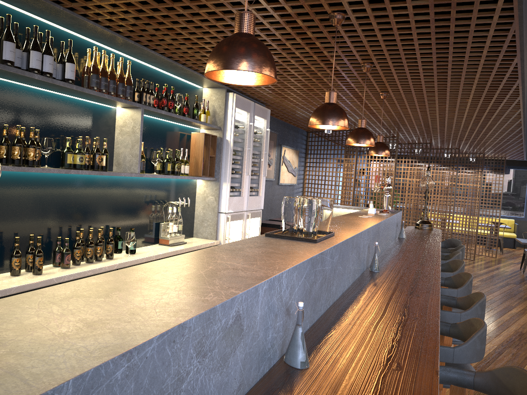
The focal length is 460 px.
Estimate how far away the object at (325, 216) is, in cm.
254.0
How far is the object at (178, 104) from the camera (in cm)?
467.8
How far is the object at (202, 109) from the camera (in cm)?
503.3
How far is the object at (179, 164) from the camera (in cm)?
457.6
